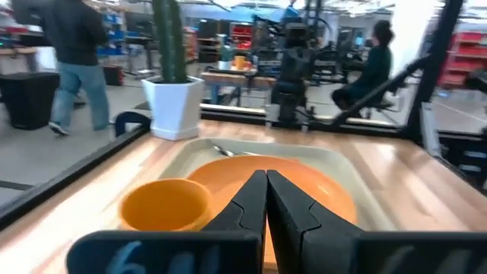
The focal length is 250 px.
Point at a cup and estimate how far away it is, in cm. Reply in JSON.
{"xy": [166, 205], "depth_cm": 25.1}
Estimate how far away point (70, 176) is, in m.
0.420
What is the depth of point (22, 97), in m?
2.693
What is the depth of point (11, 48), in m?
2.944
